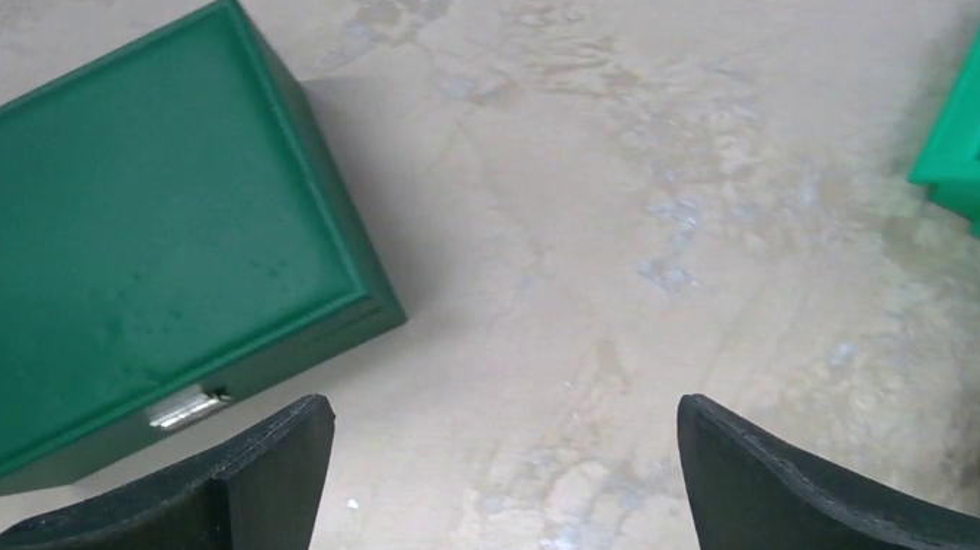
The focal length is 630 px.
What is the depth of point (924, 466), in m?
0.355
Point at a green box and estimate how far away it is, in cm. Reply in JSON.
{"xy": [132, 267], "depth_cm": 29.5}
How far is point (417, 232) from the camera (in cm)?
38.3
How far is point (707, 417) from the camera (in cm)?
12.9
